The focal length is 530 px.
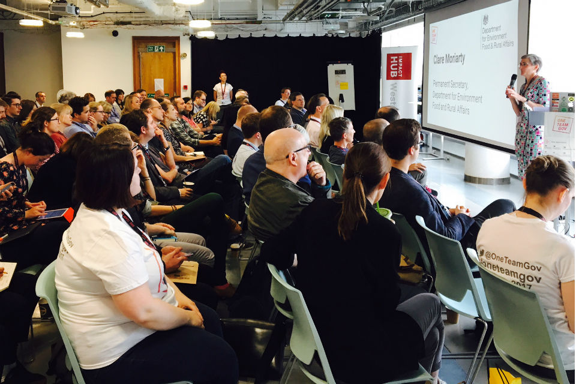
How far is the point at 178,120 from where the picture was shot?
26.6 ft

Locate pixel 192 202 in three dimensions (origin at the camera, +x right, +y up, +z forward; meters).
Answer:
(-0.71, -0.08, 3.91)

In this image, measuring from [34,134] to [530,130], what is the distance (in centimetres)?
478

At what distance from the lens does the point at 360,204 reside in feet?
6.19

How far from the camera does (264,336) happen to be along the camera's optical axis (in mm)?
2762

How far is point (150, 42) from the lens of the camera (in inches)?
598

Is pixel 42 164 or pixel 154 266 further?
pixel 42 164

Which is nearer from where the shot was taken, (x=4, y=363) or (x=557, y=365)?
(x=557, y=365)

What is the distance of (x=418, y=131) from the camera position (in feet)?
10.5

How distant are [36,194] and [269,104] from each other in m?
12.3

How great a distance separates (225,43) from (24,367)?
44.0ft

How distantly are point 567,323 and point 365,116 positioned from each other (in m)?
13.5

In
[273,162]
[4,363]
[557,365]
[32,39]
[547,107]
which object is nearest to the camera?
[557,365]

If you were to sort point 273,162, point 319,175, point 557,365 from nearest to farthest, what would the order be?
1. point 557,365
2. point 273,162
3. point 319,175

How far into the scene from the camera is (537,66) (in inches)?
218

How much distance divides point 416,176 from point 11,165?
277 cm

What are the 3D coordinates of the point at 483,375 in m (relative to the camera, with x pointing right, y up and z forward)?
(1.01, -0.95, 2.71)

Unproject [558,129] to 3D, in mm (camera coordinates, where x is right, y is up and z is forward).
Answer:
(2444, 562, 4770)

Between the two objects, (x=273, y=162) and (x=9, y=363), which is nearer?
(x=9, y=363)

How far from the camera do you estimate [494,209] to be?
3.36 metres

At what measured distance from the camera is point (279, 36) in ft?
49.8

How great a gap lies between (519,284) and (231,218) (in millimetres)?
3714

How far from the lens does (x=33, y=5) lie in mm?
14000
